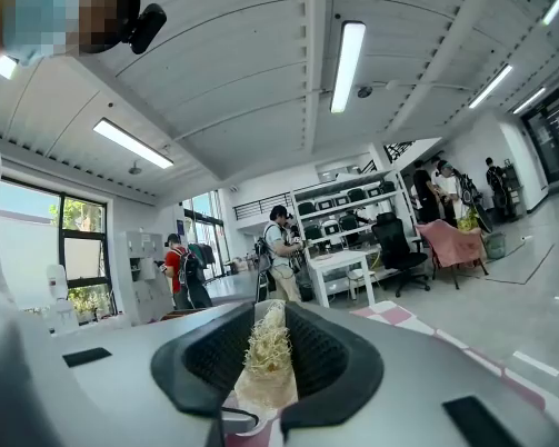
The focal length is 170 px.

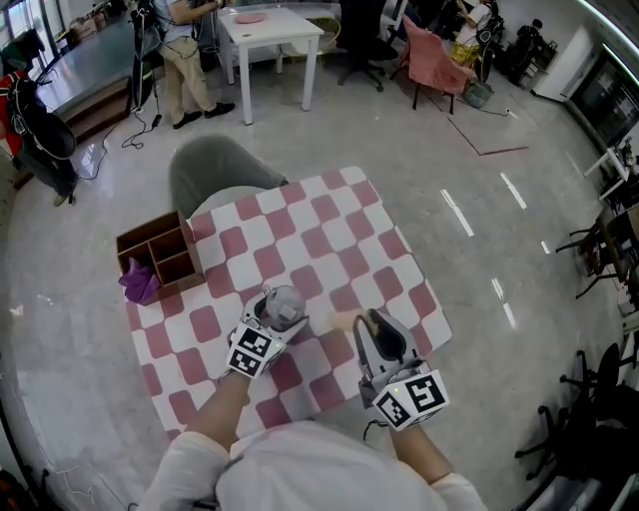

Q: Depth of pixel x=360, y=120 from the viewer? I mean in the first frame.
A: 2.67 meters
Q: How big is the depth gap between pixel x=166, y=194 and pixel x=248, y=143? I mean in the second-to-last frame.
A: 0.80 meters
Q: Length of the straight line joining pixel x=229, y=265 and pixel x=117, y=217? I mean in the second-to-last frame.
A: 3.21 meters
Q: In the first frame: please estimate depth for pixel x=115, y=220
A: 2.36 meters
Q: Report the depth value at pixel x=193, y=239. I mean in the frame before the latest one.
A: 4.41 meters
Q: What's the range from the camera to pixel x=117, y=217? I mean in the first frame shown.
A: 2.42 meters
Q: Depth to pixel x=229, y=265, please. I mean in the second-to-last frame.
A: 4.85 meters
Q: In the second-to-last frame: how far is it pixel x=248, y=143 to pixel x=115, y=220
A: 2.92 meters
